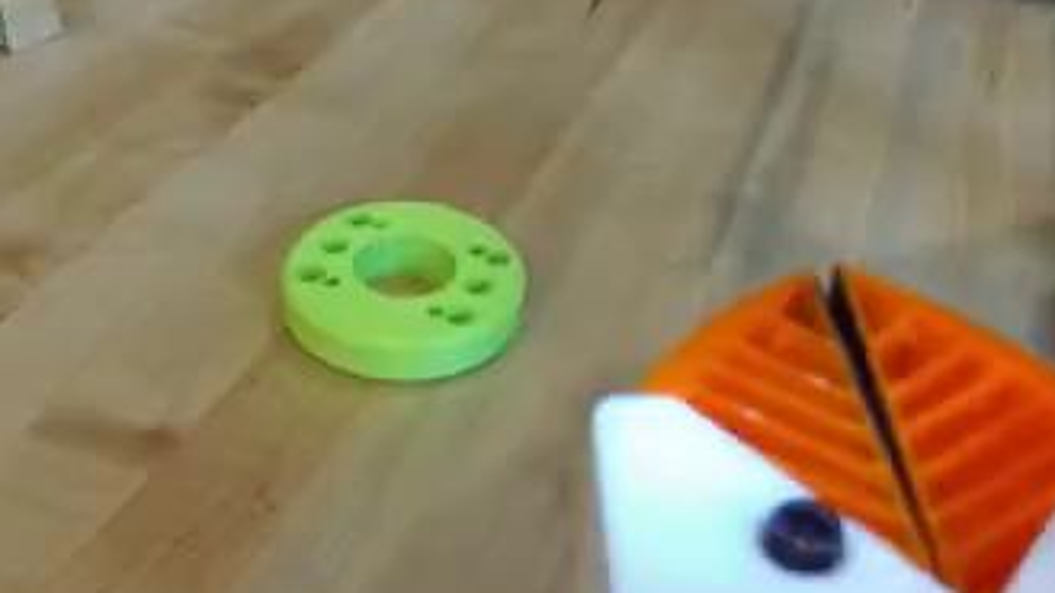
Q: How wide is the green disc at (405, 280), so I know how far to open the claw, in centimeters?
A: about 8.6 cm
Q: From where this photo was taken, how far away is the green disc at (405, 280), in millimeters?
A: about 448 mm
